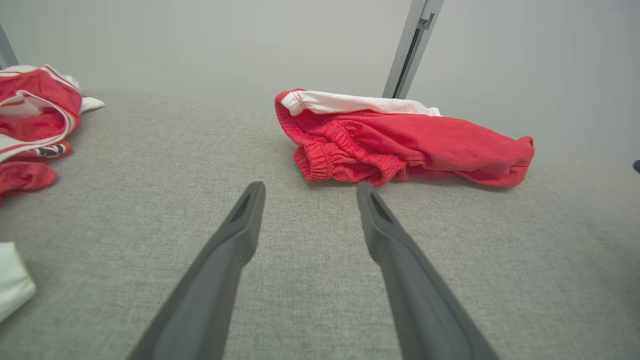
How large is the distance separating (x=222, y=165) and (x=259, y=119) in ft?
0.368

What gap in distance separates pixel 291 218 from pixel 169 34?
0.608 m

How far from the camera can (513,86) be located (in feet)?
2.104

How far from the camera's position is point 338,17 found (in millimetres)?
546

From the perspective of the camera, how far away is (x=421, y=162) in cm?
21.4

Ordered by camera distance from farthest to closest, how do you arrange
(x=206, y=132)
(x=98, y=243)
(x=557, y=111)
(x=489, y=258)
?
(x=557, y=111) → (x=206, y=132) → (x=489, y=258) → (x=98, y=243)

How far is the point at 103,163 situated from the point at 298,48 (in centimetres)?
49.3

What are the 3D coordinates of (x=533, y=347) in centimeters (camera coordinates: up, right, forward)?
(-10.5, 12.8, 13.7)

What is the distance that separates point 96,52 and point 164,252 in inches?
27.88

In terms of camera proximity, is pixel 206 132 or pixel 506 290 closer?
pixel 506 290

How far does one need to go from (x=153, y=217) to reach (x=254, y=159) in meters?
0.098

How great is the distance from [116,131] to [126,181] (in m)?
0.097

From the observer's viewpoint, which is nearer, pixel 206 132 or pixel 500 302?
pixel 500 302

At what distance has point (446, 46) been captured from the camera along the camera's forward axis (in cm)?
58.8

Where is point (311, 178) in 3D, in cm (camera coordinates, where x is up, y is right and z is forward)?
(-0.5, -0.7, 20.2)

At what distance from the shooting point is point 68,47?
1.847 feet

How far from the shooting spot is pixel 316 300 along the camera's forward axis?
0.143m

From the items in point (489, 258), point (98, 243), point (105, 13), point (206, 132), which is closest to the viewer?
point (98, 243)

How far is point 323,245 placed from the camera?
0.172m

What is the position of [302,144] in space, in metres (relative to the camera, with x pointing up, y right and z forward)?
(0.024, -0.014, 0.208)

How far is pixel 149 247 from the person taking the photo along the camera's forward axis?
154mm

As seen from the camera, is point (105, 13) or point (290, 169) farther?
point (105, 13)

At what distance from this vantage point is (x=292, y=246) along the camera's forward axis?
16.8cm
